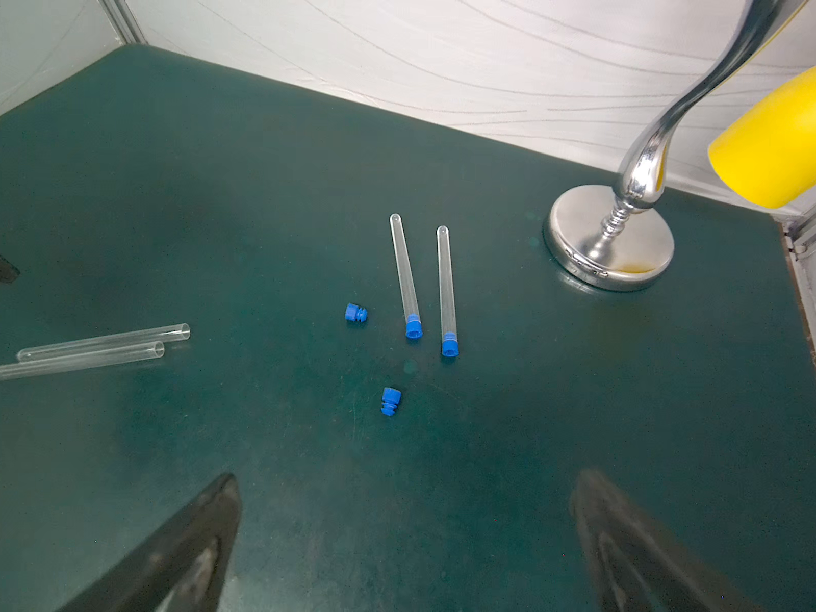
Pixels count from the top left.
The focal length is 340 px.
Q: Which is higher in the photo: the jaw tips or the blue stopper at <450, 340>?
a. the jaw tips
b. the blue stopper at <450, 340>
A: b
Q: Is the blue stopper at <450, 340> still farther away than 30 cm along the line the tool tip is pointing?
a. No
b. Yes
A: a
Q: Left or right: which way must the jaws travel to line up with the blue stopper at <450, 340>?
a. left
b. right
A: b
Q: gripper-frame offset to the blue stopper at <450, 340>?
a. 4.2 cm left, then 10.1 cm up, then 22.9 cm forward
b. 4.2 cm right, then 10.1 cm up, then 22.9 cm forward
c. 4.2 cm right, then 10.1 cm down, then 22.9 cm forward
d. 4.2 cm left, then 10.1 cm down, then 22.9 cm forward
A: c
